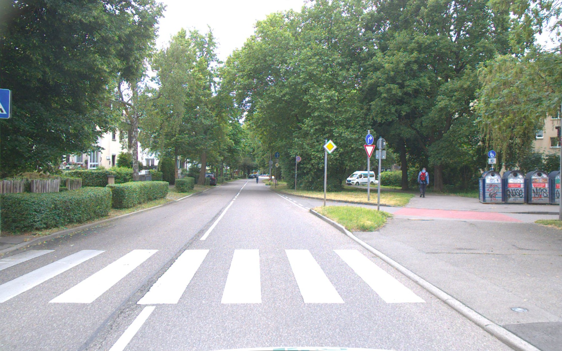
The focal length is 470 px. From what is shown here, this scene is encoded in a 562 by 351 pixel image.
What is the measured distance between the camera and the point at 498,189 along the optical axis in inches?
984

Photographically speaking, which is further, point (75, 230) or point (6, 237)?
point (75, 230)

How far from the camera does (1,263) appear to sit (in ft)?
26.0

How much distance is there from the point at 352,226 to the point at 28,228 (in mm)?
7857

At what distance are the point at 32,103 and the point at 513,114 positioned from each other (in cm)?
1354

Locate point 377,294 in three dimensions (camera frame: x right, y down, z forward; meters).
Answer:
(1.22, 1.55, 6.28)

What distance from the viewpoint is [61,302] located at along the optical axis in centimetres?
561

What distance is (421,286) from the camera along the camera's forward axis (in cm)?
668

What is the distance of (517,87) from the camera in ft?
36.0

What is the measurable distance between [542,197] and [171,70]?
70.3ft

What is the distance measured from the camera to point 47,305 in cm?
548

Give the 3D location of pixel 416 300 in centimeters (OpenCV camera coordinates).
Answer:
(166, 156, 601)

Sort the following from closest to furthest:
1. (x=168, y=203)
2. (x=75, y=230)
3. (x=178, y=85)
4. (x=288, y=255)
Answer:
(x=288, y=255)
(x=75, y=230)
(x=168, y=203)
(x=178, y=85)

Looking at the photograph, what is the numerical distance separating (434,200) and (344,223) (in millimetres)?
15339

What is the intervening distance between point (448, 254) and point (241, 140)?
67.7 meters

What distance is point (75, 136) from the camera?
12.9m

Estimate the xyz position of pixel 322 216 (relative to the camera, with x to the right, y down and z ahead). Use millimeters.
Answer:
(1316, 1487, 16856)

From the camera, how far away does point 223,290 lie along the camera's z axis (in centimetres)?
638

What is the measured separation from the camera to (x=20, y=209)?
1057 centimetres

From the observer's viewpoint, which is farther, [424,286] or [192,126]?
[192,126]

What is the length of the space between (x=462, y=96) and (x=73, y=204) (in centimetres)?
2669

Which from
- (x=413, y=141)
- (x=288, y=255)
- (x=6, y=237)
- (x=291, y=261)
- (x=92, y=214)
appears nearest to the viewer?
(x=291, y=261)
